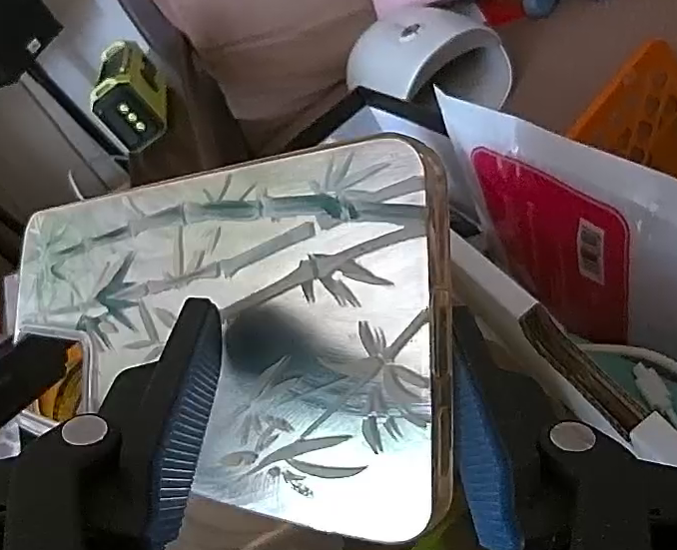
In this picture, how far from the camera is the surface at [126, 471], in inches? approximately 3.1 in
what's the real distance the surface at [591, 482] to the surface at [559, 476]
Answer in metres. approximately 0.005 m
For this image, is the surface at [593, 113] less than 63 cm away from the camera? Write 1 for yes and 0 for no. 1
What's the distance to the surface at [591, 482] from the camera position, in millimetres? approximately 73 mm
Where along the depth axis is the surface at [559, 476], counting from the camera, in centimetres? approximately 7.7 cm
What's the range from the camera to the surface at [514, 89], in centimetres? approximately 65.7 cm
